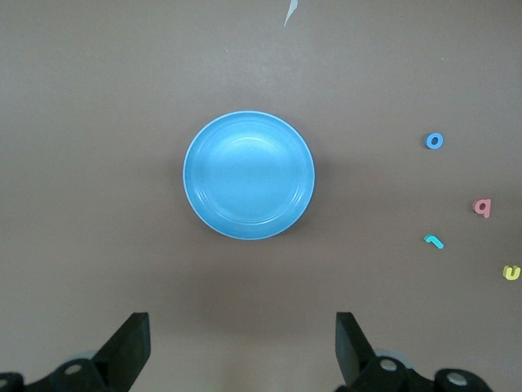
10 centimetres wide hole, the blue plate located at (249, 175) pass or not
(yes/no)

no

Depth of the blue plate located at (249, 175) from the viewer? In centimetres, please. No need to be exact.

50 centimetres

